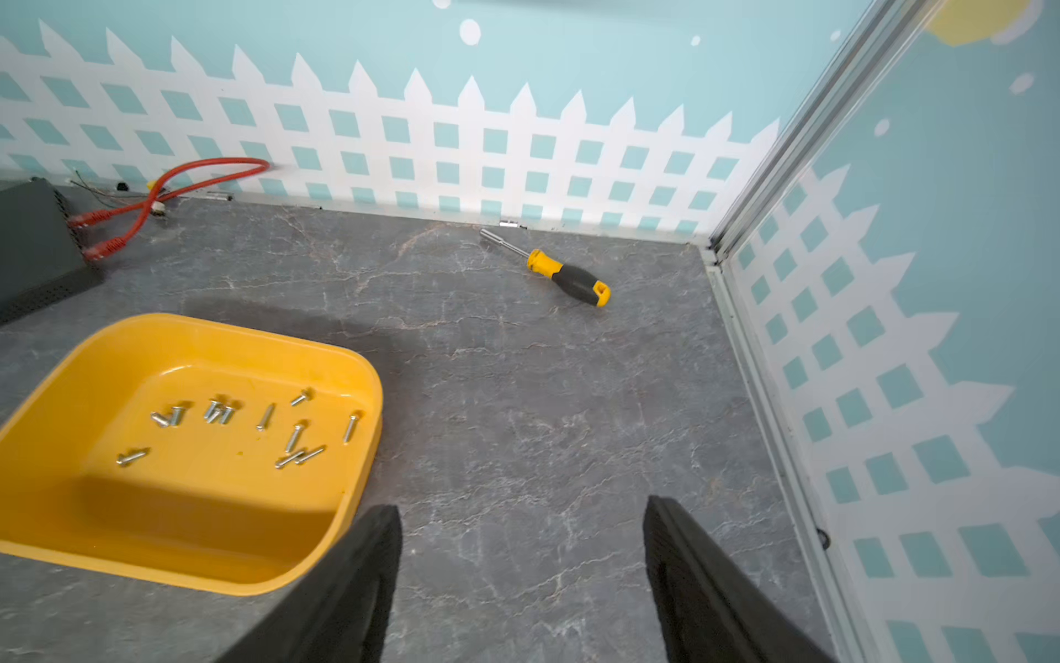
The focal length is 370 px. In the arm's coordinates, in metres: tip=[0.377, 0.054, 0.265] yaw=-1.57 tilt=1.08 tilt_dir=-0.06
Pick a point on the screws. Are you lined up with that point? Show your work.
Screws: at (266, 415)
Spot straight below the gripper: (487, 578)
Offset right in the image ~ -0.213 m
Offset up in the image ~ 0.115 m
Image right, in the arm's axes = (cos(yaw), sin(yaw)) = (cos(-1.57), sin(-1.57)) = (0.001, -1.000)
Image up, in the arm's axes = (-sin(yaw), cos(yaw)) = (1.000, 0.001)
Move = offset right * image right + offset up * image up = -0.213 * (0.001, -1.000) + 0.115 * (1.000, 0.001) = (0.115, 0.213) m
New position = tip + move = (0.377, 0.054) + (0.115, 0.213) = (0.492, 0.267) m
Distance to move = sqrt(0.115**2 + 0.213**2) = 0.242 m
Lined up (within 0.02 m)? 0.242 >= 0.02, so no
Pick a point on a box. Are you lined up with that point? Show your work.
Box: at (172, 517)
Spot straight below the gripper: (487, 578)
Offset right in the image ~ -0.255 m
Offset up in the image ~ 0.033 m
Image right, in the arm's axes = (cos(yaw), sin(yaw)) = (cos(-1.57), sin(-1.57)) = (0.001, -1.000)
Image up, in the arm's axes = (-sin(yaw), cos(yaw)) = (1.000, 0.001)
Move = offset right * image right + offset up * image up = -0.255 * (0.001, -1.000) + 0.033 * (1.000, 0.001) = (0.033, 0.255) m
New position = tip + move = (0.377, 0.054) + (0.033, 0.255) = (0.410, 0.309) m
Distance to move = sqrt(0.033**2 + 0.255**2) = 0.257 m
Lined up (within 0.02 m)? 0.257 >= 0.02, so no
